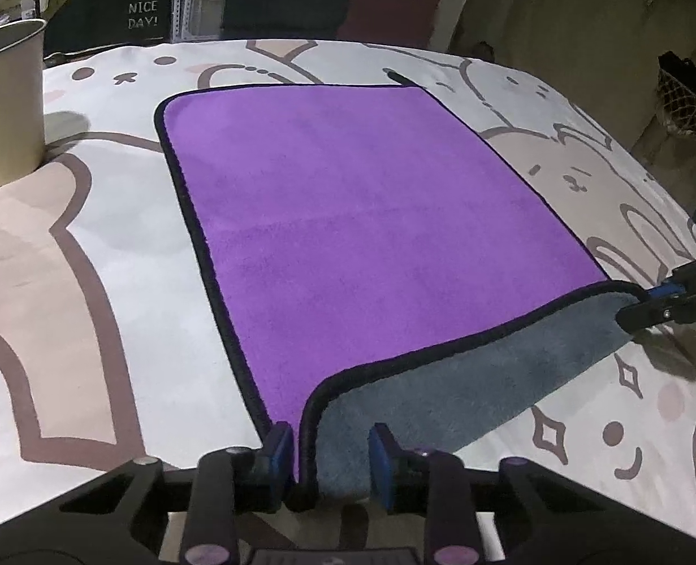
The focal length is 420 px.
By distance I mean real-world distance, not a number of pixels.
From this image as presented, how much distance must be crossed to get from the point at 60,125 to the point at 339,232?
0.254 m

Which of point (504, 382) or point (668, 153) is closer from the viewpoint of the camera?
point (504, 382)

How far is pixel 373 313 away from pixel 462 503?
145 millimetres

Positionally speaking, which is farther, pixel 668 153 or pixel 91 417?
pixel 668 153

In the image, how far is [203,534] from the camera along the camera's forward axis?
0.062 m

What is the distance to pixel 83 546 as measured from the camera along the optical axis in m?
0.050

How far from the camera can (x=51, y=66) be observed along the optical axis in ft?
4.428

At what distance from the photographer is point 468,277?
0.839ft

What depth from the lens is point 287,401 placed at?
173 mm

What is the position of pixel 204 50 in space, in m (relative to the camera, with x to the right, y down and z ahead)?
(-0.157, -0.270, 0.412)

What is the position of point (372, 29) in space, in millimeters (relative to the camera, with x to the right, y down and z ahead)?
(125, -1218, 1760)

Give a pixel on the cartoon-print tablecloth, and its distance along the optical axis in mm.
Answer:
(50, 273), 188 mm

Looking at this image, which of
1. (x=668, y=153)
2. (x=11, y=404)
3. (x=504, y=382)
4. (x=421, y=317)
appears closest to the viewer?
(x=11, y=404)

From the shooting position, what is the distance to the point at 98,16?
1343mm

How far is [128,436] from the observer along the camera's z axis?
0.485ft

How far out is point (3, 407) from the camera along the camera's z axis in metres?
0.136

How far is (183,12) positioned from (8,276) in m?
1.867

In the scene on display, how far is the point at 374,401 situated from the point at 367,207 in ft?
0.478

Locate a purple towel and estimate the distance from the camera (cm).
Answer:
(350, 227), 25.5 cm
